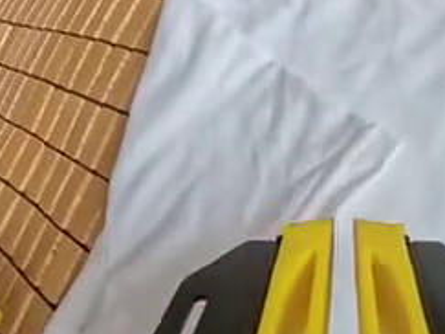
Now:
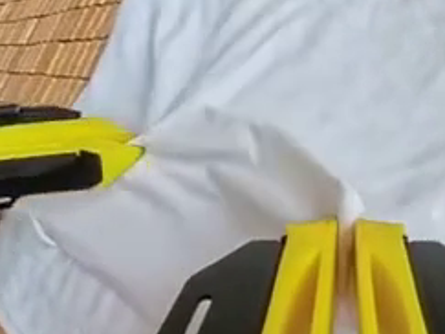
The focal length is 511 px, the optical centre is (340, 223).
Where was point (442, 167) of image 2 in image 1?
out of view
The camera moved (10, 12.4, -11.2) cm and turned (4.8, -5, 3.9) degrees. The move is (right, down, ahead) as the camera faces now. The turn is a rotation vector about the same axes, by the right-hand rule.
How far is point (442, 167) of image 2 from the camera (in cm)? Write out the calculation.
Same point in image 1: out of view, so can't triangulate
Estimated depth ≈ 20.2 cm
